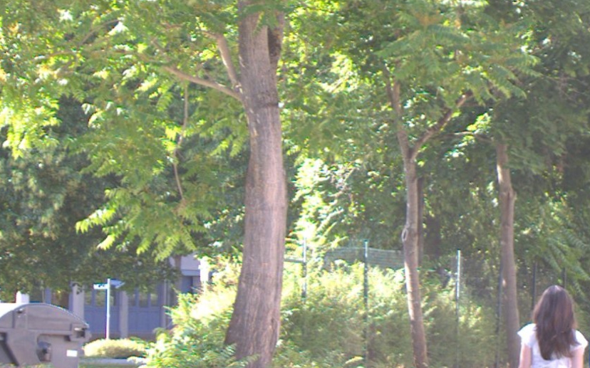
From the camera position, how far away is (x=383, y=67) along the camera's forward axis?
106 ft

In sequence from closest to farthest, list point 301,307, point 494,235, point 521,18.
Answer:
point 301,307 → point 521,18 → point 494,235

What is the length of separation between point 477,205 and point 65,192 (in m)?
10.7

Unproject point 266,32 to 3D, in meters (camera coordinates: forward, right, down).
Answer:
(27.34, -0.32, -1.68)

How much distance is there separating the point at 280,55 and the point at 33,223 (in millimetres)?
15239

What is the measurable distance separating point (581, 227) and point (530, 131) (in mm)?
11659

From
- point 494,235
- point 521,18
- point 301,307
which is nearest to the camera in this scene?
point 301,307

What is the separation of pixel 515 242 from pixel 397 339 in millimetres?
12487

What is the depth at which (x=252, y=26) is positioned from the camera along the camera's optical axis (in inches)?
1096

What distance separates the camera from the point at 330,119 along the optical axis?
28841 millimetres

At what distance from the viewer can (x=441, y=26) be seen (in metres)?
28.5

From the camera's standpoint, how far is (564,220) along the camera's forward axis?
47.7m

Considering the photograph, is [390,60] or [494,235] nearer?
[390,60]

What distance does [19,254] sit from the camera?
42567mm

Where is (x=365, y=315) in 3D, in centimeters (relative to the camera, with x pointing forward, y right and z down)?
(3165, 91, 170)

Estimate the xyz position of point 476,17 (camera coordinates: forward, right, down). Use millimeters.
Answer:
(27088, 1997, -1825)

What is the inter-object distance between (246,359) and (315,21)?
5.69 metres

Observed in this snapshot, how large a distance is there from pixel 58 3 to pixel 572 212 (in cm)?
3235

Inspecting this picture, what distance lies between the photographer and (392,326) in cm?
3348

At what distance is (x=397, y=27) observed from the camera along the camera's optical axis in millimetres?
32142

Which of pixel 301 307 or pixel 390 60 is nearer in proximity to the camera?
pixel 301 307

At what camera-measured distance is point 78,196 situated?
41055 mm

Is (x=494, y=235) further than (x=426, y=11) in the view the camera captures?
Yes
